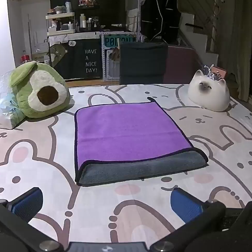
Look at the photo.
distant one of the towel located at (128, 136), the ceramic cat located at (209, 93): the ceramic cat
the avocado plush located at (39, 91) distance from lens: 54.1 cm
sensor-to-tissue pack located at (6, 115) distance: 49.2 cm
